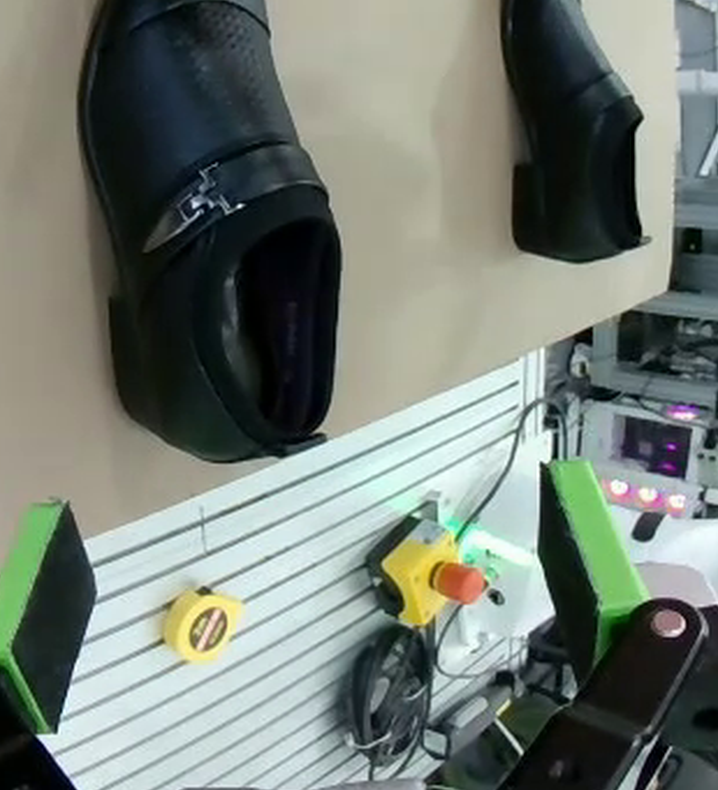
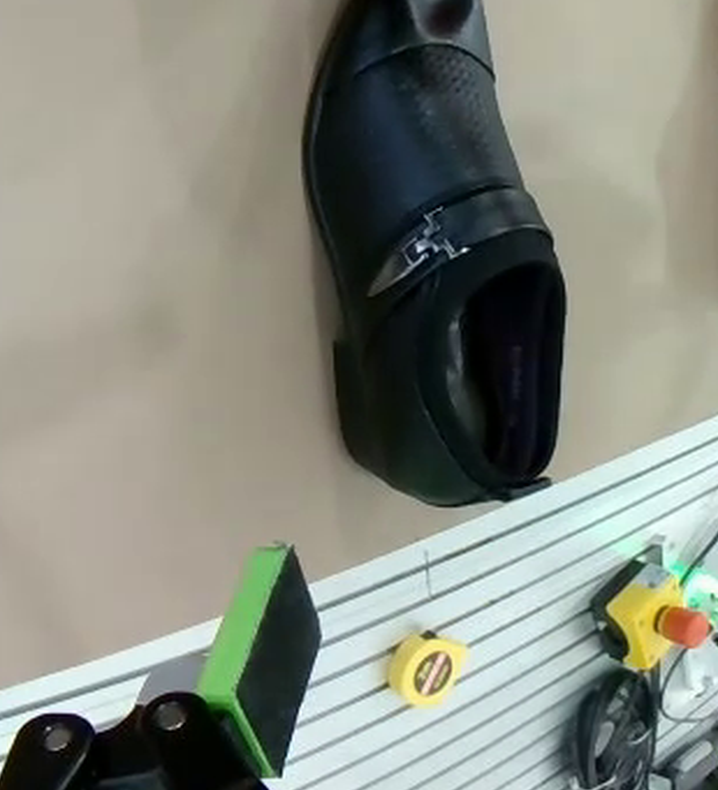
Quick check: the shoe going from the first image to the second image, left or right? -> Right
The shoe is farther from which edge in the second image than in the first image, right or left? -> Left
